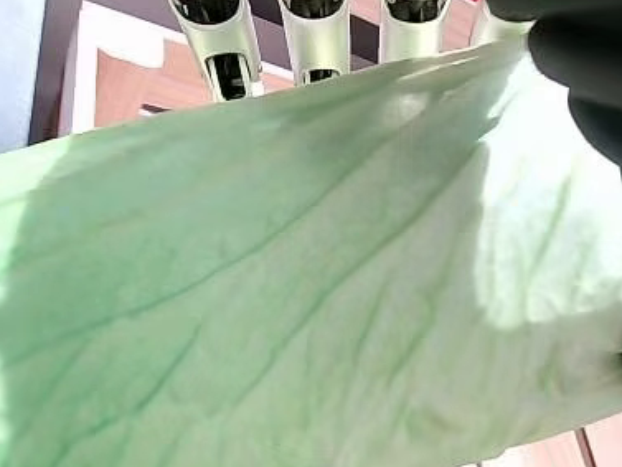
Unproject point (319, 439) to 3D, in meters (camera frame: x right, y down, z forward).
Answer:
(0.002, 0.046, 0.117)

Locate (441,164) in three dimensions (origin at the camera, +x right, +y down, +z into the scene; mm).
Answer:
(36, -19, 139)

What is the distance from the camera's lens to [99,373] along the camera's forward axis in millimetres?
122

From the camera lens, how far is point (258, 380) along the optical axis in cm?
12.0

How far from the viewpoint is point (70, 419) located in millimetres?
117

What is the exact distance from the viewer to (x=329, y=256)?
5.19 inches

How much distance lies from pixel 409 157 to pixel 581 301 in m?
0.058

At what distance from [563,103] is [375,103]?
5.3cm

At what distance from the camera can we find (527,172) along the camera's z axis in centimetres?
13.8

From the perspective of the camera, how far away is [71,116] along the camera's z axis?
0.266 metres

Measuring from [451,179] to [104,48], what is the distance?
8.75 inches

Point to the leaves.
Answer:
(245, 355)

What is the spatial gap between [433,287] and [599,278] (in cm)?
4.2

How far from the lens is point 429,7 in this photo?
121 millimetres

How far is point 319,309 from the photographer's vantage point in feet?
0.416
